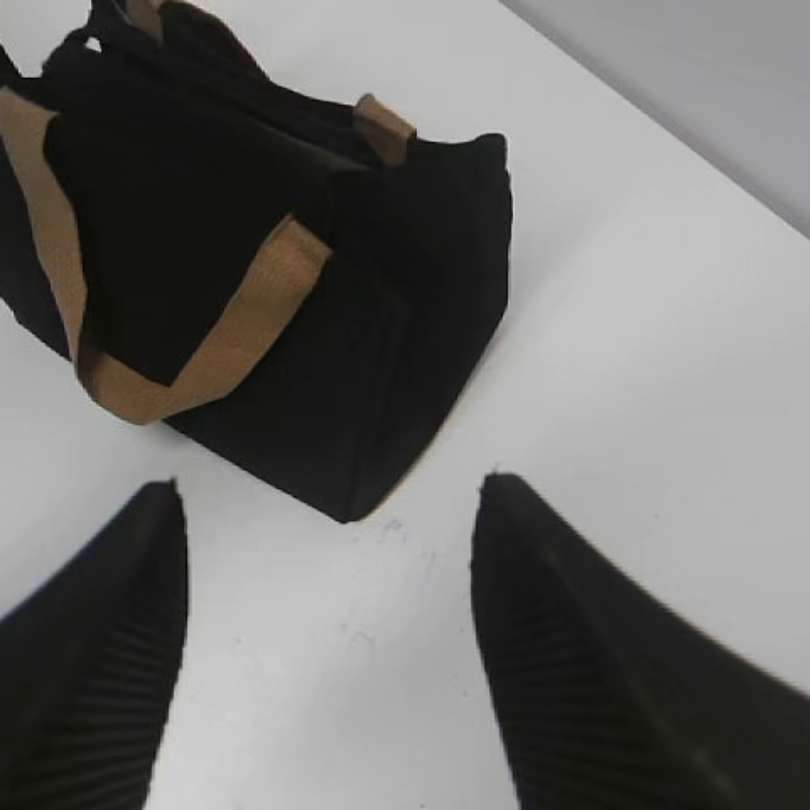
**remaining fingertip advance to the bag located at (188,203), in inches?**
9.0

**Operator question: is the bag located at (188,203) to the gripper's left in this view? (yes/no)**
yes

